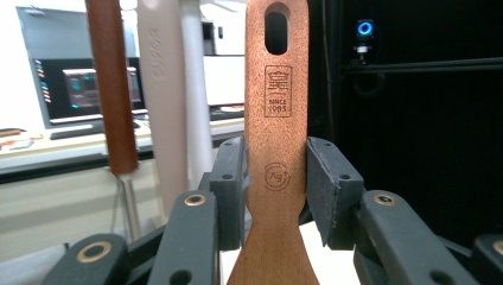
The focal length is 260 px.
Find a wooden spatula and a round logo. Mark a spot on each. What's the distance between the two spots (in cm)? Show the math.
Wooden spatula: at (273, 263), depth ≈ 9.4 cm
Round logo: at (277, 170), depth ≈ 9.6 cm
Gap in the image plane ≈ 3.4 cm
Depth gap = 9.6 - 9.4 = 0.2 cm
Straight-line distance = √(gap in the image plane² + depth gap²) = √(3.4² + 0.2²) = 3.4 cm
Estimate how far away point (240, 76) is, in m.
1.83
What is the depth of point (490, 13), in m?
0.88
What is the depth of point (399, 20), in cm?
114.7
